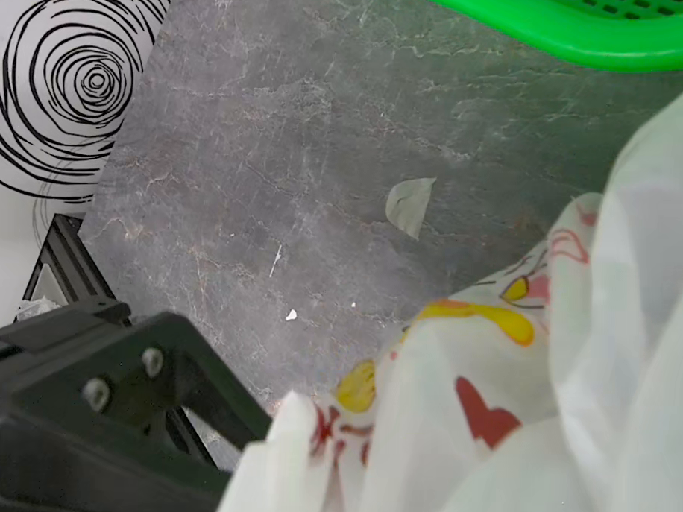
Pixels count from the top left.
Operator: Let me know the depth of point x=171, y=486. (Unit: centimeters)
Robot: 9.8 cm
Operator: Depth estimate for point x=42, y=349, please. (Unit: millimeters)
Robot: 118 mm
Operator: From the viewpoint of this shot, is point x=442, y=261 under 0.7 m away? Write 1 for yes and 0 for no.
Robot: 1
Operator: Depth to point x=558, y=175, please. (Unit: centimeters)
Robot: 28.7 cm
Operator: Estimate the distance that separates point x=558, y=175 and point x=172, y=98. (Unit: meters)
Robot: 0.399 m
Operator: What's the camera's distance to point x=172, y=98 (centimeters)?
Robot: 52.0 cm
